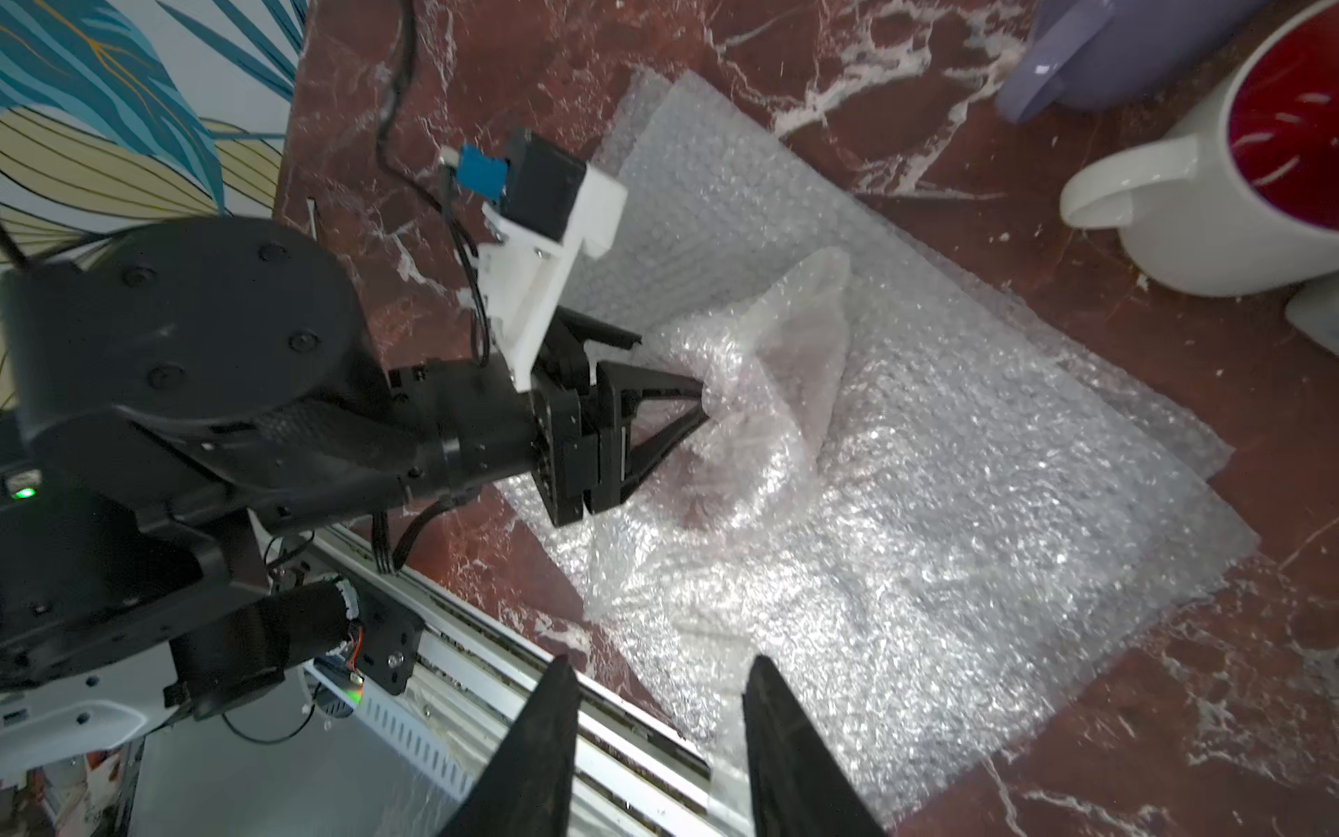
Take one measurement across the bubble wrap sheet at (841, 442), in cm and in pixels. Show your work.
Real size: about 31.1 cm
Opposite edges: (641, 680), (967, 293)
Size in pixels = sqrt((967 - 641)^2 + (680 - 293)^2) = 506 px
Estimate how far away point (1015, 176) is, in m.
0.261
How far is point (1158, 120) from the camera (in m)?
0.238
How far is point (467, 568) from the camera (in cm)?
40.8
